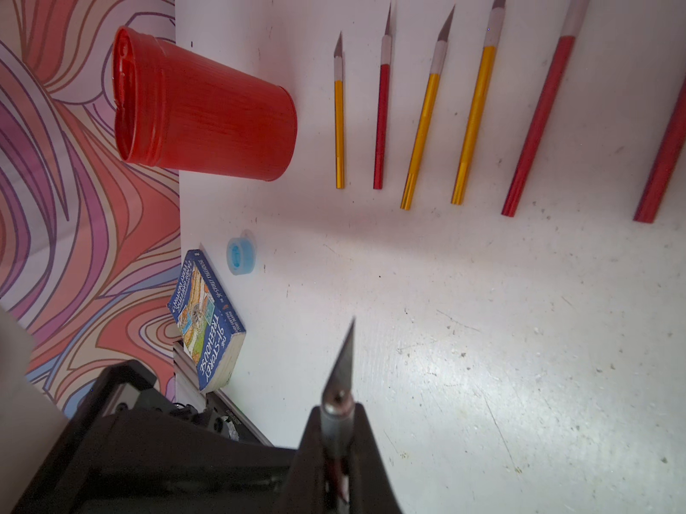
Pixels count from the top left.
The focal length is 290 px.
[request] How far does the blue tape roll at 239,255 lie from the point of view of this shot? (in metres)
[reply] approx. 0.41 metres
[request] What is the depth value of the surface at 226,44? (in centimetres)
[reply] approx. 43 centimetres
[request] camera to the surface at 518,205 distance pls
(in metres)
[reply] approx. 0.19 metres
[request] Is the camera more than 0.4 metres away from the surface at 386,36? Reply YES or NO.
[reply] NO
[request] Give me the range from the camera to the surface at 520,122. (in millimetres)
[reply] approx. 183 millimetres
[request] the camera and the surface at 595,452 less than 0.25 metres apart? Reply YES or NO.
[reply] YES
